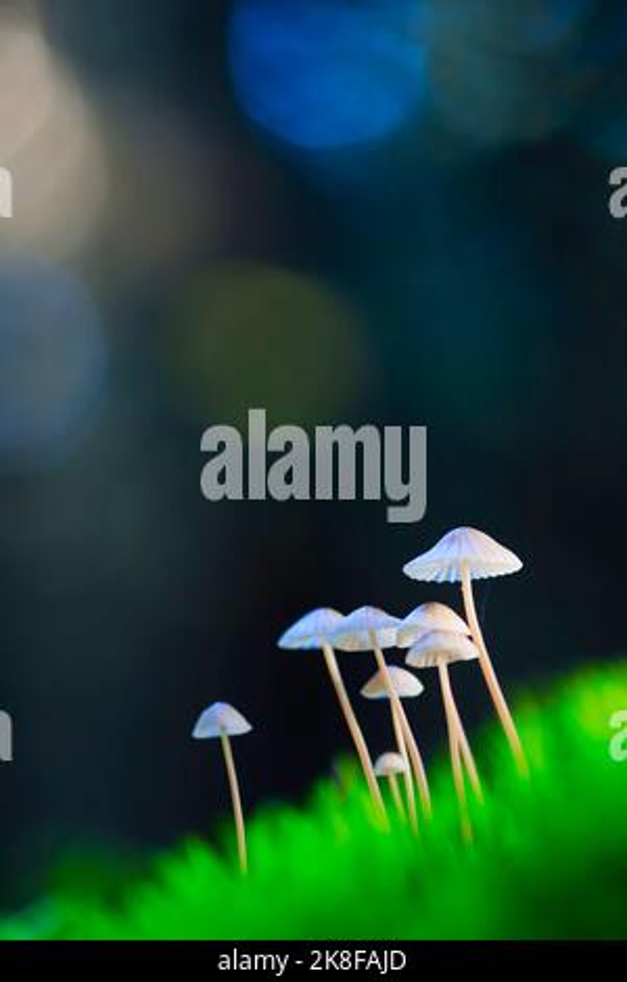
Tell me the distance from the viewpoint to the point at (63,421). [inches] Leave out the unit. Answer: 11.1
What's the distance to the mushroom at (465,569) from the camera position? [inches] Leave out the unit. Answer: 9.8
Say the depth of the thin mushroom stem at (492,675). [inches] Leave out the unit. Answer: 10.1
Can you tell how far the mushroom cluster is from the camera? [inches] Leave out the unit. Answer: 10.4
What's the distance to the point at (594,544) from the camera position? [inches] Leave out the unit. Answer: 11.0
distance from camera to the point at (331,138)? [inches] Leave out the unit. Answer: 11.3
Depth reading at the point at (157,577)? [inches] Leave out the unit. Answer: 11.1
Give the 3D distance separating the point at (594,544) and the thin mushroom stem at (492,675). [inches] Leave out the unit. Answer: 1.5
